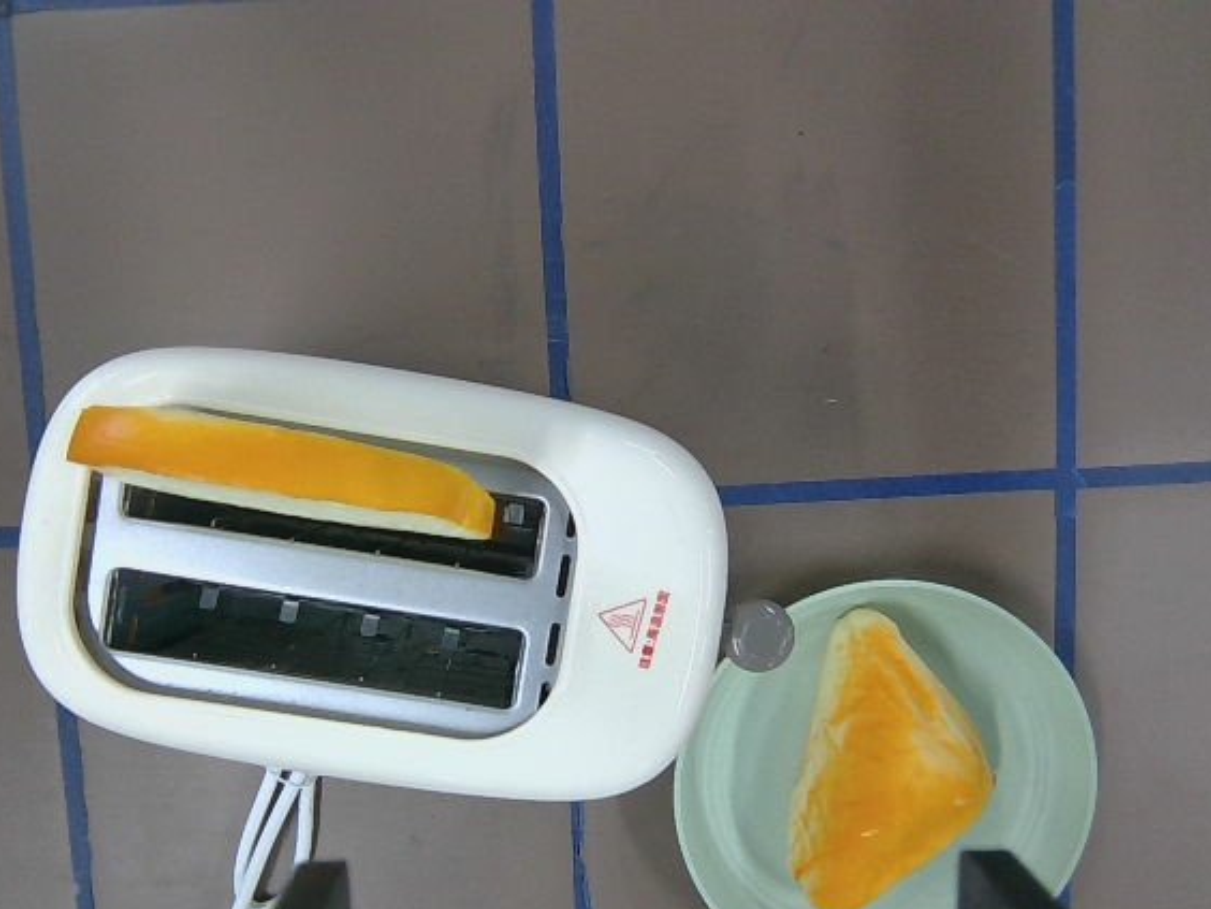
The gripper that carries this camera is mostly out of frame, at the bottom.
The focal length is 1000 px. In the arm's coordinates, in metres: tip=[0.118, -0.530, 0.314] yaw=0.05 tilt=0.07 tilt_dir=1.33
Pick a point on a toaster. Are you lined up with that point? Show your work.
Toaster: at (376, 570)
Where the gripper would land: (604, 679)
Error right in the picture ≈ -0.070 m
Error up in the picture ≈ 0.035 m
Picture right, in the arm's axes = (cos(yaw), sin(yaw)) = (cos(0.05), sin(0.05)) = (0.999, 0.050)
Picture up, in the arm's axes = (-sin(yaw), cos(yaw)) = (-0.050, 0.999)
Move = error right × picture right + error up × picture up = -0.070 × (0.999, 0.050) + 0.035 × (-0.050, 0.999) = (-0.072, 0.031) m
Target = tip + move = (0.118, -0.530) + (-0.072, 0.031) = (0.046, -0.499) m
Distance to move = √((-0.072)² + 0.031²) = 0.078 m
Lined up (within 0.02 m)? 0.078 ≥ 0.02, so no
